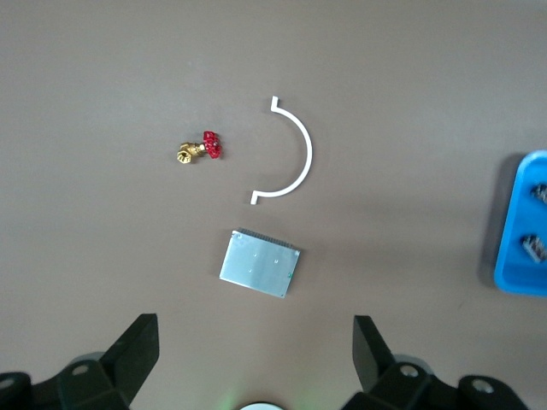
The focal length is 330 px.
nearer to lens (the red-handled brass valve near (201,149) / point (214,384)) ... The red-handled brass valve near (201,149).
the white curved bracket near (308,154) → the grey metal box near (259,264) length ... 0.22 metres.
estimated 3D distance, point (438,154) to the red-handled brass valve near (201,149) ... 0.44 metres.
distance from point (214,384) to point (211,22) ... 0.72 metres.
